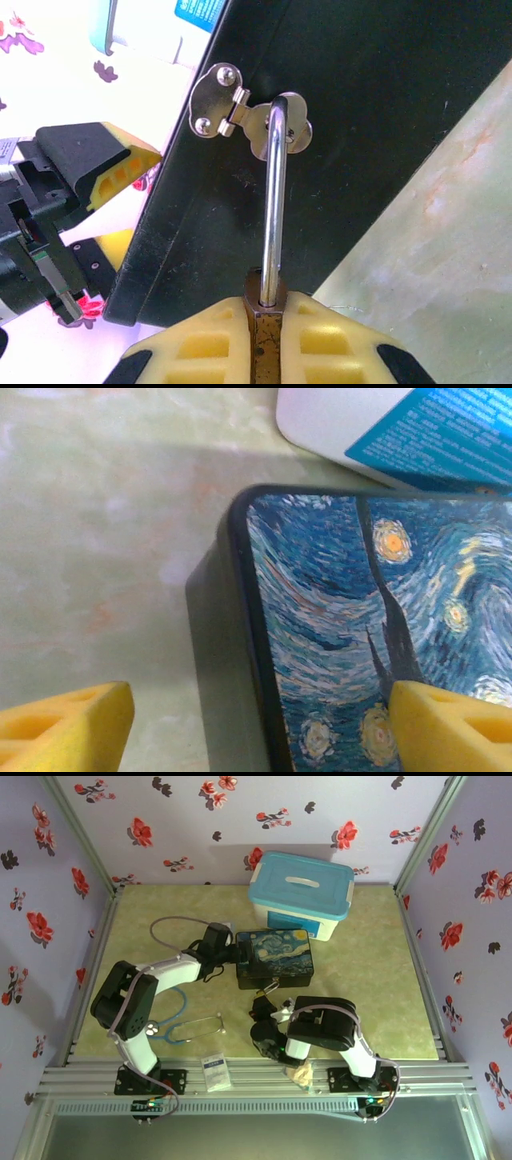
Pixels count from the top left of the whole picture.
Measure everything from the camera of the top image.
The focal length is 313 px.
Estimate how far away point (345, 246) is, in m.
0.129
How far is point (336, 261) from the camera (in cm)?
13.3
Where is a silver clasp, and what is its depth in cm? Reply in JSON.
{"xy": [257, 126], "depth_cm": 9.6}
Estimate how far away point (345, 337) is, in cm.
6.7
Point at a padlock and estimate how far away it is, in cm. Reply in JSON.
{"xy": [267, 340], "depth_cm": 7.1}
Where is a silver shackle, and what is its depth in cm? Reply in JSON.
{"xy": [274, 200], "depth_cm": 7.6}
